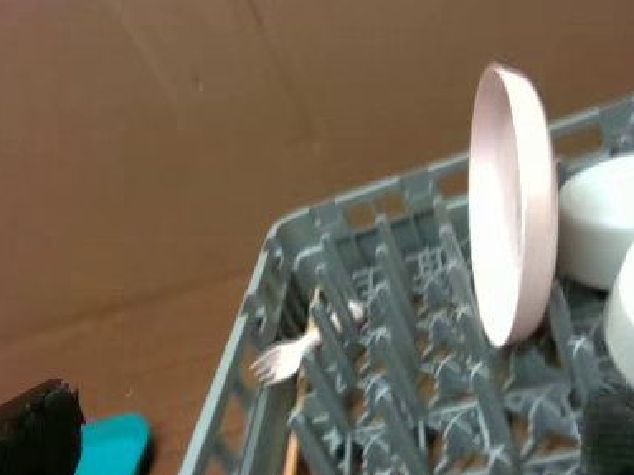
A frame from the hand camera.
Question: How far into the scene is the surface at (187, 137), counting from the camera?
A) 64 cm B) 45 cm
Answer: A)

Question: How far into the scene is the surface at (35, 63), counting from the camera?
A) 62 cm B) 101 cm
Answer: A)

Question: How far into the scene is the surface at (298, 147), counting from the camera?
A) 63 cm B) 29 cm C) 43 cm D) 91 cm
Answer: A)

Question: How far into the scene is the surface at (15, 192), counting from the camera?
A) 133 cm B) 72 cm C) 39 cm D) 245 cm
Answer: B)

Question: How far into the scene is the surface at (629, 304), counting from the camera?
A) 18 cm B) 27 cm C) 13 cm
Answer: B)

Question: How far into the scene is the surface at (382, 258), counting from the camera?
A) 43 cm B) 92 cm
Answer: A)

